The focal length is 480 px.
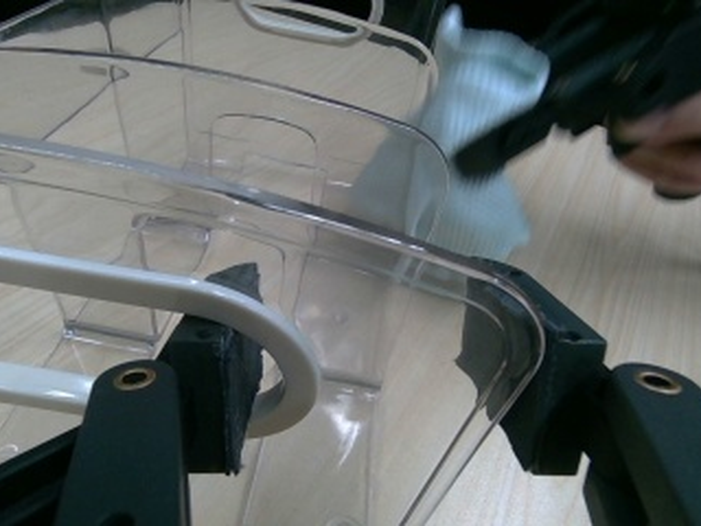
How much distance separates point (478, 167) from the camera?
0.698 ft

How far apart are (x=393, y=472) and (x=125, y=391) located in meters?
0.15

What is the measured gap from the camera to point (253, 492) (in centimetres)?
17.6

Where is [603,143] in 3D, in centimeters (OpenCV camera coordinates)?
(23.2, -11.0, 44.9)

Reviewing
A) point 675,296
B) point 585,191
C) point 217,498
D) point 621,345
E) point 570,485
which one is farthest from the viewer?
point 585,191

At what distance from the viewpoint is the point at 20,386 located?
9.1cm

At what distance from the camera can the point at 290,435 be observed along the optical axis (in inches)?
7.66

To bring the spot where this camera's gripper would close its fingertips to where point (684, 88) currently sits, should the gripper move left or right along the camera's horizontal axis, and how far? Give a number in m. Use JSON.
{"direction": "right", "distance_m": 0.127}

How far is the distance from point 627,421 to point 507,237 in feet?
0.60

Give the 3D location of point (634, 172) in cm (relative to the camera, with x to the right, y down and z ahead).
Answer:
(14.4, -4.6, 25.0)

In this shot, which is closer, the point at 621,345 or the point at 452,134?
the point at 452,134

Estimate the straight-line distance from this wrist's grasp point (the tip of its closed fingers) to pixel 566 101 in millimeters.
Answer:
134

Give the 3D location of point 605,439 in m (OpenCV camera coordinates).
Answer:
(0.037, 0.026, 0.071)

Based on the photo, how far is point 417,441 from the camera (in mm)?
203

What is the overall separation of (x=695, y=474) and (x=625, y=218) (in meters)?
0.35

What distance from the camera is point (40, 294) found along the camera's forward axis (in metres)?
0.22

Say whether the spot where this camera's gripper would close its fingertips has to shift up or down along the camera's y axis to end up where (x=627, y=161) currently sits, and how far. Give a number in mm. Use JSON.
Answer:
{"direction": "up", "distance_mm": 58}

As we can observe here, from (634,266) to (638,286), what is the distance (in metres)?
0.02

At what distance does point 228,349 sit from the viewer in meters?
0.07

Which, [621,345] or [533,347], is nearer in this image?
[533,347]

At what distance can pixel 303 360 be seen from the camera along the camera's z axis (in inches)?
3.37

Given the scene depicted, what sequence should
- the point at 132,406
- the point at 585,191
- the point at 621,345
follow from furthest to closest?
1. the point at 585,191
2. the point at 621,345
3. the point at 132,406

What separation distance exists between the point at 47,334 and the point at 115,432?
0.616 ft

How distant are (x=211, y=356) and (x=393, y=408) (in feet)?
0.51

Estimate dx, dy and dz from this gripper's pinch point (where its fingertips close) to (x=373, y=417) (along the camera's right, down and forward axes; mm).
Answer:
(7, 60, 94)

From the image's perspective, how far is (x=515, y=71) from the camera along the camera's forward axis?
0.644 feet

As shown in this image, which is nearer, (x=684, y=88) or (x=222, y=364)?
(x=222, y=364)
